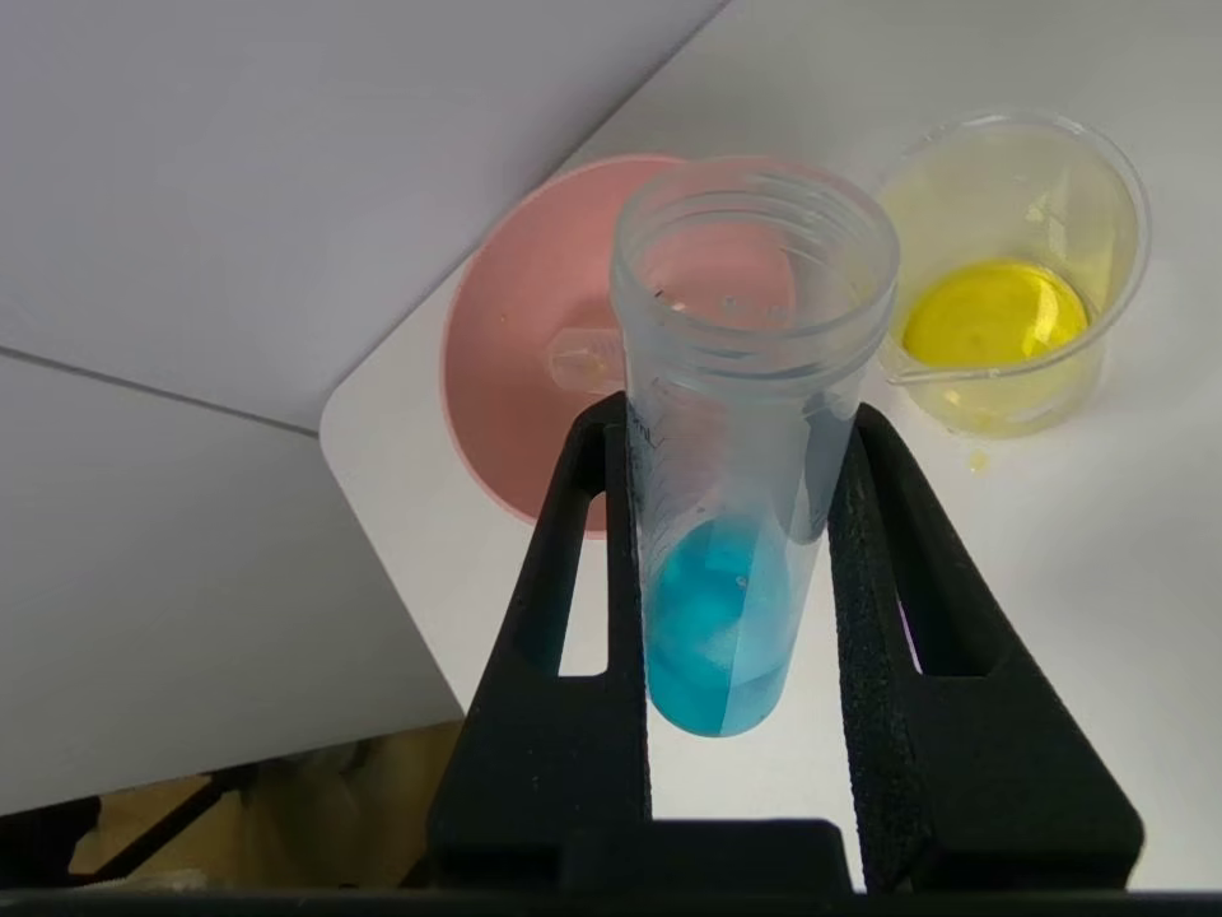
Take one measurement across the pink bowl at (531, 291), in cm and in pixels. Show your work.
True size ~ 13.3 cm
Opposite edges: (478, 480), (590, 163)
Apparent size = sqrt((590 - 478)**2 + (480 - 163)**2) = 336 px
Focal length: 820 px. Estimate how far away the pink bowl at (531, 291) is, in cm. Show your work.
Distance = focal length * true size / apparent size = 820 * 13.3 / 336 = 32.5 cm
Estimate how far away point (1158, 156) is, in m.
0.320
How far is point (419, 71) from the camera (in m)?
0.332
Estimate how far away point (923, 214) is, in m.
0.280
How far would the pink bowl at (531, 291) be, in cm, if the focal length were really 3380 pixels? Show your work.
Distance = focal length * true size / apparent size = 3380 * 13.3 / 336 = 133.8 cm
